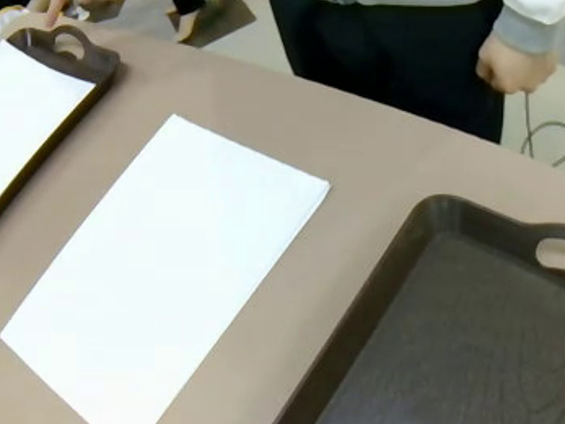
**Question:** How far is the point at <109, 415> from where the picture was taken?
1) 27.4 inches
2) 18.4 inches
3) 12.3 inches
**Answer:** 2)

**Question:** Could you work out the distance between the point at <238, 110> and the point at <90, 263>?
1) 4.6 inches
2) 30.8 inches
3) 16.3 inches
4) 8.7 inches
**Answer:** 4)

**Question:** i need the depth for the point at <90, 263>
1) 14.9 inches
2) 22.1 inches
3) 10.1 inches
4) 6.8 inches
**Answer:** 2)

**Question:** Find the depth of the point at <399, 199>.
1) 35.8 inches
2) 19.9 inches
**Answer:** 2)

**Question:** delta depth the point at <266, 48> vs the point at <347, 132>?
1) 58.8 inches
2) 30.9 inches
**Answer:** 1)

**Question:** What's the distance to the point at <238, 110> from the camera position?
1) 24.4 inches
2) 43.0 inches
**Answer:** 1)

